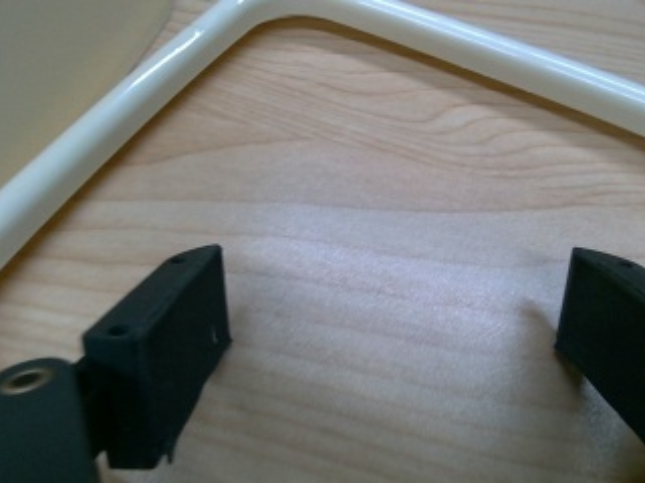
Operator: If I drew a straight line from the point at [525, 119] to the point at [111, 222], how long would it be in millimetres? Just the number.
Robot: 122
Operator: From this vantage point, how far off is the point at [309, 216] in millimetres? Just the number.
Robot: 118
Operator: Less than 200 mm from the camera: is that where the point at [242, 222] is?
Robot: Yes
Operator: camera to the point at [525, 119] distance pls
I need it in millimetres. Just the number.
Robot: 129
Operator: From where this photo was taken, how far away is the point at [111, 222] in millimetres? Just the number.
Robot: 121
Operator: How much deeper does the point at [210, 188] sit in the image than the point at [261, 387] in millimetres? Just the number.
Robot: 26
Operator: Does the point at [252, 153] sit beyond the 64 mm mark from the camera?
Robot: Yes
